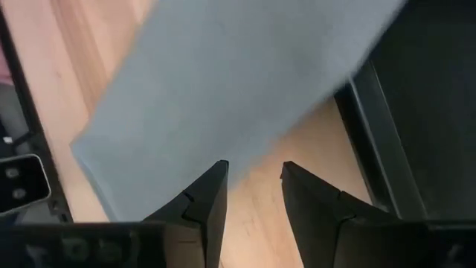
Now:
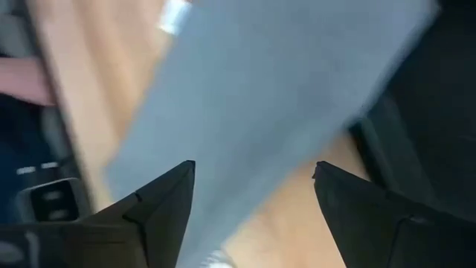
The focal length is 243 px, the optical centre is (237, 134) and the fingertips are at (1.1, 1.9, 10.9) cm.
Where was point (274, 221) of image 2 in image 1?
[254, 189]
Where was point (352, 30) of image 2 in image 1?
out of view
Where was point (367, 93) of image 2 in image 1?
[358, 57]
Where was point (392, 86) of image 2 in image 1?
[374, 56]
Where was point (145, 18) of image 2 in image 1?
out of view
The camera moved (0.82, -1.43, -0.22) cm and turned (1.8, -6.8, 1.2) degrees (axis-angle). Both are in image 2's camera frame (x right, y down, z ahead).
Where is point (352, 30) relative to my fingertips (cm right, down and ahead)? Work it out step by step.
Match in image 1: out of view, so can't triangulate
Depth by eye: about 10.4 cm
Right of the camera = (x - centre x) * depth / focal length = (352 - 237) * 10.4 / 243 = 4.9 cm
Down from the camera = (y - centre y) * depth / focal length = (30 - 134) * 10.4 / 243 = -4.5 cm
From the fingertips = (right, down, depth) - fingertips = (4.9, -4.5, 10.4) - (1.1, 1.9, 10.9) = (3.8, -6.4, -0.5) cm
If I closed now, would that point be between the fingertips? no
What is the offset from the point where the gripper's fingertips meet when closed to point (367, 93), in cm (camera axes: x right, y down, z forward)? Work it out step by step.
Match in image 1: (358, 57)
Lens distortion: small
Corrected for the turn = (358, 57) rotated by (-1.8, 6.8, -1.2) degrees = (393, 57)
Shift in y = 57 - 93 = -36 px
Pixels from centre = 57 - 134 = -77 px
Depth = (focal length * move down - pixels from centre * move ahead) / shift = (243 * (-1.43) - (-77) * (-0.22)) / (-36) = (-347.49 - 16.94) / (-36) = -364.43 / (-36) = 10.1 cm
Right of the camera = (x - centre x) * depth / focal length = (367 - 237) * 10.1 / 243 = 5.4 cm
Down from the camera = (y - centre y) * depth / focal length = (93 - 134) * 10.1 / 243 = -1.7 cm
From the fingertips = (right, down, depth) - fingertips = (5.4, -1.7, 10.1) - (1.1, 1.9, 10.9) = (4.3, -3.6, -0.8) cm
If I closed now, would that point be between the fingertips? no
